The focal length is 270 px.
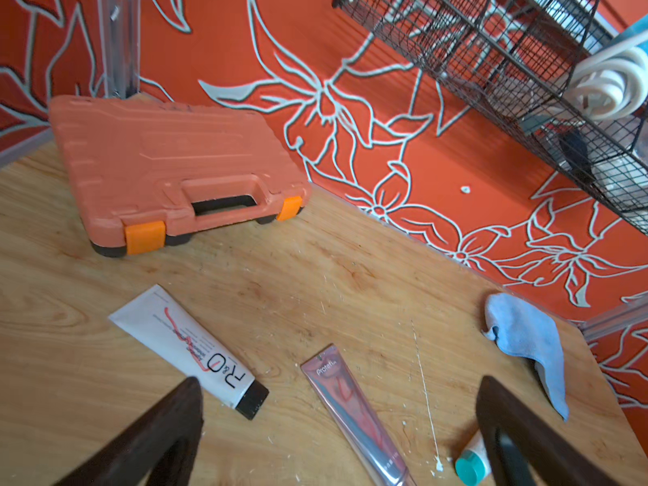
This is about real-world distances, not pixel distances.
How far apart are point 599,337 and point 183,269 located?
0.989m

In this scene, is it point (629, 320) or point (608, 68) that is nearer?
point (608, 68)

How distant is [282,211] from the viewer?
16.00 inches

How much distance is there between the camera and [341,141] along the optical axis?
1.629 ft

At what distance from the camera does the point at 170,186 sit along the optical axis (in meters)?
0.308

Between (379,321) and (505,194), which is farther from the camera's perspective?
(505,194)

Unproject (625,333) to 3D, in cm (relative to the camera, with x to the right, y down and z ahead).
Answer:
(76.7, 21.6, 65.9)

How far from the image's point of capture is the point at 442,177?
51.9cm

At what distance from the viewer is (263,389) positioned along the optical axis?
266 mm

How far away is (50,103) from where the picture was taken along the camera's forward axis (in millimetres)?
311

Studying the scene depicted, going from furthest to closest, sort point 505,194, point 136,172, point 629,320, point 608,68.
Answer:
point 629,320 → point 505,194 → point 136,172 → point 608,68

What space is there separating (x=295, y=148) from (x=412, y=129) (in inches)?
8.44

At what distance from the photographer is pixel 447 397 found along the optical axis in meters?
0.381

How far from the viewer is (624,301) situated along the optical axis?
649mm

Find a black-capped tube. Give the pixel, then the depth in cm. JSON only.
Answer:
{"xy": [192, 348], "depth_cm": 26.5}

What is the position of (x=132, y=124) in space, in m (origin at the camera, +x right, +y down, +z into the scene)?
(-0.231, -0.134, 0.336)

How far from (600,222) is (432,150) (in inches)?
15.37

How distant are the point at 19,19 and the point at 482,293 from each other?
2.601 feet
